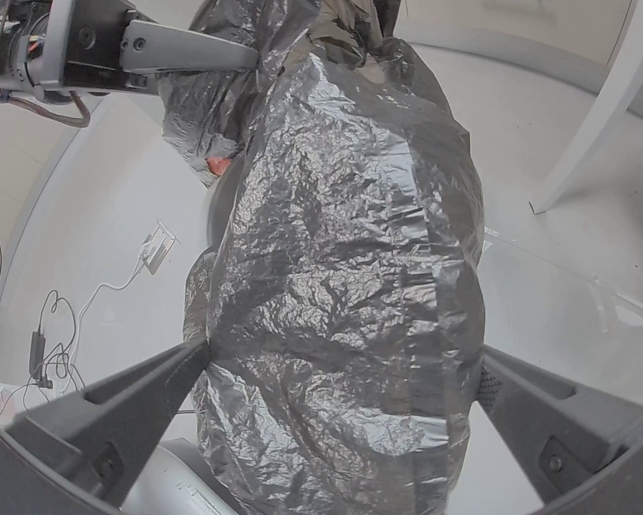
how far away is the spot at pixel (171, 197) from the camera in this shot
Along the camera's viewing axis, the spot at pixel (171, 197) is 663 mm out.

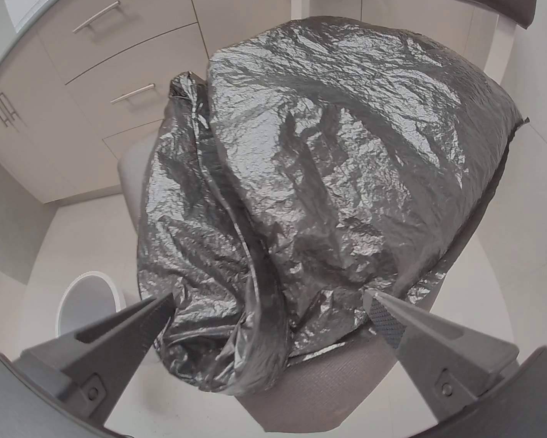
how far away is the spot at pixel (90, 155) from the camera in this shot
Along the camera's viewing axis, the spot at pixel (90, 155) is 541 mm out.

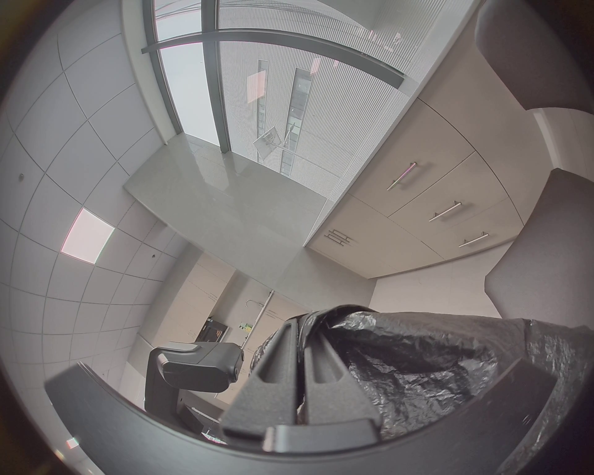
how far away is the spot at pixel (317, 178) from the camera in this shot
Along the camera's viewing axis, the spot at pixel (317, 178) is 1394 mm out.

